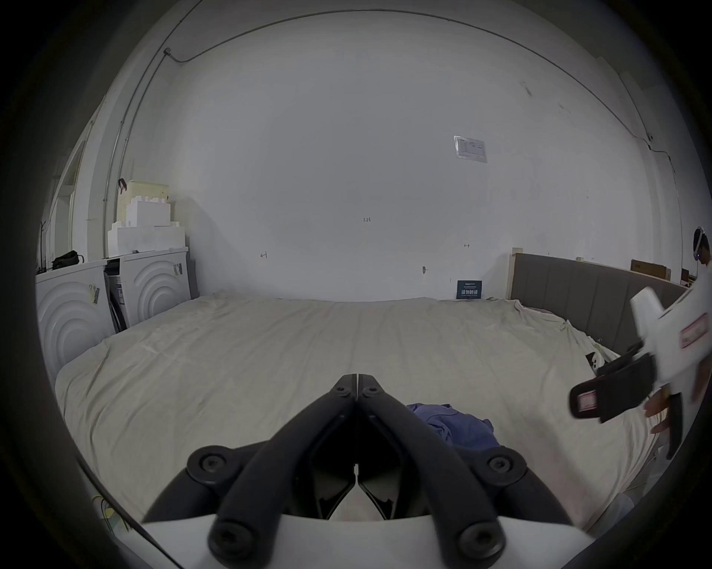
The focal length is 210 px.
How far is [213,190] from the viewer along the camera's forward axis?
1.170 meters

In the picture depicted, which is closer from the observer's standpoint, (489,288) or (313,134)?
(313,134)

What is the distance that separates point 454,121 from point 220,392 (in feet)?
5.645

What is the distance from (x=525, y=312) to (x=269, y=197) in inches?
61.53

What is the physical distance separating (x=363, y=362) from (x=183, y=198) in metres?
1.763

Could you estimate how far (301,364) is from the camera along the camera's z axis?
0.528 m

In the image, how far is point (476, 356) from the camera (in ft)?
1.783

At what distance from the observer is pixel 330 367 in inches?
20.46

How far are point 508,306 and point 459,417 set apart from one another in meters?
0.963

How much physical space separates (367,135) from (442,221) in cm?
69.3

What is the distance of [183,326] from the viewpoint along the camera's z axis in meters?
0.673

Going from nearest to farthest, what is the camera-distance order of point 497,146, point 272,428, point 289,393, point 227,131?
point 272,428, point 289,393, point 497,146, point 227,131

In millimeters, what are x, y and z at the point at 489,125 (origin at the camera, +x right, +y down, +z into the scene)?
(903, -1092, 962)

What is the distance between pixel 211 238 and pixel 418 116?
160.1 centimetres

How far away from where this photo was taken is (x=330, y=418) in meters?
0.070

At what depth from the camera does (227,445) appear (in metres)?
0.245

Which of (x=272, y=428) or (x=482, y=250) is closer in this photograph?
(x=272, y=428)

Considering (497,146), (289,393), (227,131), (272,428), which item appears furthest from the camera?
(227,131)

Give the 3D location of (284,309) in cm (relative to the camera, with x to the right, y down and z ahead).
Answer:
(-35.2, 12.0, 98.6)

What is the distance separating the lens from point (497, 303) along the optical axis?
100.6cm

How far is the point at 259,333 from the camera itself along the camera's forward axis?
0.702m

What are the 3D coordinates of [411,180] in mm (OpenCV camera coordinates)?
(316, -608, 1101)

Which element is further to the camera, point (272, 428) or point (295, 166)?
point (295, 166)
